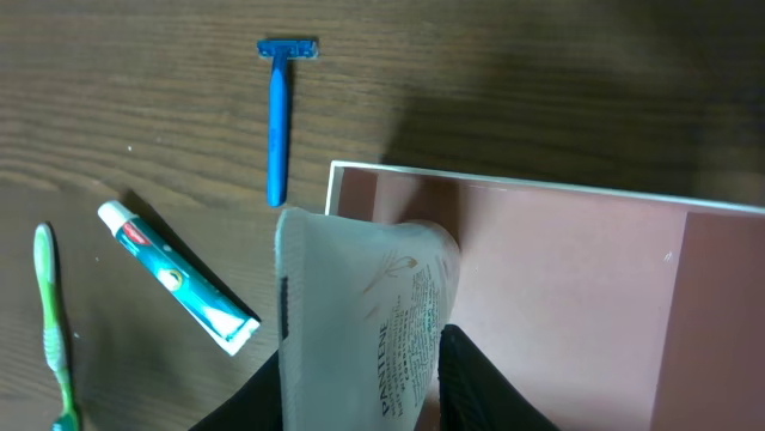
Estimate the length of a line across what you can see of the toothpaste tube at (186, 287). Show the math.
Actual size ≈ 14.6 cm
Edges: (98, 210), (246, 340)
Apparent size = √((246 - 98)² + (340 - 210)²) = 197 px
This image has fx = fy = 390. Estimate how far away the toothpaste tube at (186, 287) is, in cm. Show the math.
Depth = focal length · actual size / apparent size = 390 · 14.6 / 197 = 28.9 cm
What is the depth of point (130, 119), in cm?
29.9
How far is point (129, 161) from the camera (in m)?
0.301
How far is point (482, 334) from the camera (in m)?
0.251
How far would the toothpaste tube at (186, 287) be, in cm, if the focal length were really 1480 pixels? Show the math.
Depth = focal length · actual size / apparent size = 1480 · 14.6 / 197 = 109.7 cm
